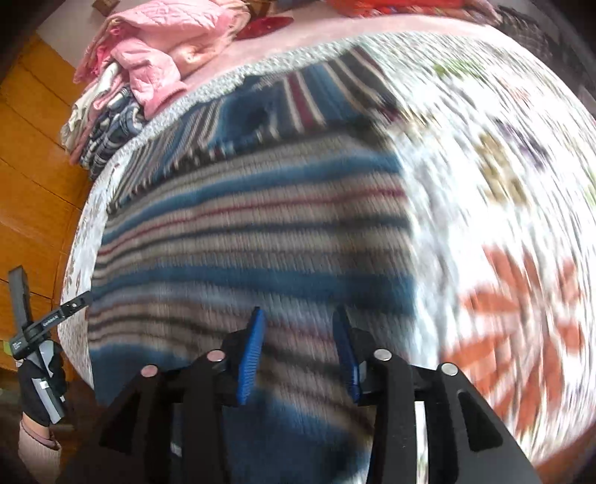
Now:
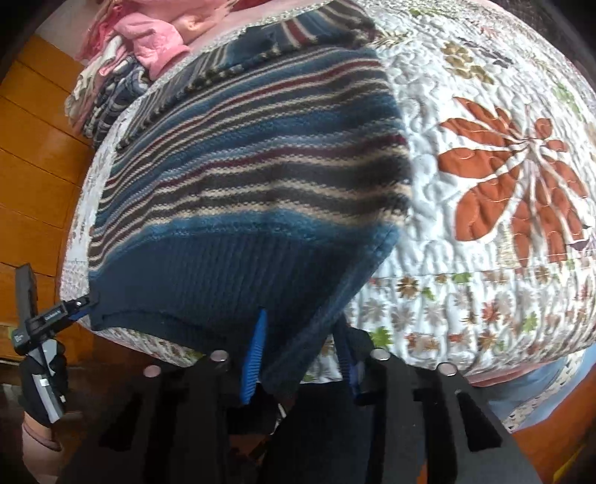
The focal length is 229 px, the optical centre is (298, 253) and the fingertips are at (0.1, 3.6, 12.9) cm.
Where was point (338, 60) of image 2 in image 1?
[349, 172]
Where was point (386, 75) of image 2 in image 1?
[409, 212]
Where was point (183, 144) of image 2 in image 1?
[171, 252]
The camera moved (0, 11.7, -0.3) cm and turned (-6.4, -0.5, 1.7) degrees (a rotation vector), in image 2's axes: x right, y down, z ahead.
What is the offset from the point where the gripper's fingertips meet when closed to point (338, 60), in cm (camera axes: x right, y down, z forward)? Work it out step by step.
Same point in image 1: (349, 172)
Lens distortion: too large to triangulate
Depth by eye ≈ 17.8 cm
Right of the camera ≈ 4.3 cm
Down from the camera ≈ -20.7 cm
Offset = (right, down, depth) − fingertips = (4.3, -20.7, 17.8) − (0.1, 3.6, 12.9) = (4.2, -24.3, 4.9) cm
Would closing now pinch that exact spot? no
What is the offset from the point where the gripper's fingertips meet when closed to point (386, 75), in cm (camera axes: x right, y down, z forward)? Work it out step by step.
Same point in image 1: (409, 212)
Lens distortion: too large to triangulate
Depth by eye ≈ 15.0 cm
Right of the camera ≈ 8.1 cm
Down from the camera ≈ -16.4 cm
Offset = (right, down, depth) − fingertips = (8.1, -16.4, 15.0) − (0.1, 3.6, 12.9) = (8.0, -20.0, 2.1) cm
Would closing now pinch that exact spot? no
